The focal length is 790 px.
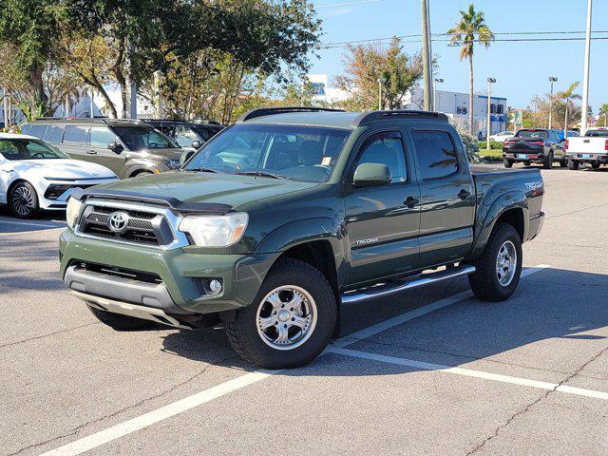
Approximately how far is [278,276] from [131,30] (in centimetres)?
1857

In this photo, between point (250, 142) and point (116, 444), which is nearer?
point (116, 444)

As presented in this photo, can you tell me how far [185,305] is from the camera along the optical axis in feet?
17.3

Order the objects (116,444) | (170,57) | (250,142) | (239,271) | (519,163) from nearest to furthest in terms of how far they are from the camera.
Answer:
(116,444)
(239,271)
(250,142)
(170,57)
(519,163)

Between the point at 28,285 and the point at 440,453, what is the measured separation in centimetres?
570

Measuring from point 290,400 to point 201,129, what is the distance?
643 inches

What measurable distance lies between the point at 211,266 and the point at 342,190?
4.58ft

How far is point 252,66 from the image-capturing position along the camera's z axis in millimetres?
28141

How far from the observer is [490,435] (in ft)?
15.0

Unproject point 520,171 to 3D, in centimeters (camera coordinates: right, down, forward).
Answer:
(235, -61, 862)

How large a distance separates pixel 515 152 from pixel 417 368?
3035 cm

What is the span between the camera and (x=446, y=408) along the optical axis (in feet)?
16.4

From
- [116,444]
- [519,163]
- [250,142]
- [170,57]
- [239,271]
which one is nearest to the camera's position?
[116,444]

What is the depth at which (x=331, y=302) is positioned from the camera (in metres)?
5.89

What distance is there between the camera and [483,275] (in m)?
7.92

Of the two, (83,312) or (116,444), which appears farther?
(83,312)

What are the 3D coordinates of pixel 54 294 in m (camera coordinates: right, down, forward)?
(-2.56, 0.69, 8.15)

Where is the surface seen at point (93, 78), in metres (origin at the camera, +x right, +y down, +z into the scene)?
(-7.14, -5.08, 26.91)

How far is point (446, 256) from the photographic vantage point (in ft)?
24.1

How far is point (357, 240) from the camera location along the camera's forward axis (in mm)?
6254

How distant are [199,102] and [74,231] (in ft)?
97.8

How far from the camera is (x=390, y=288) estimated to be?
657 cm

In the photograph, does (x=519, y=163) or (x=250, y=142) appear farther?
(x=519, y=163)
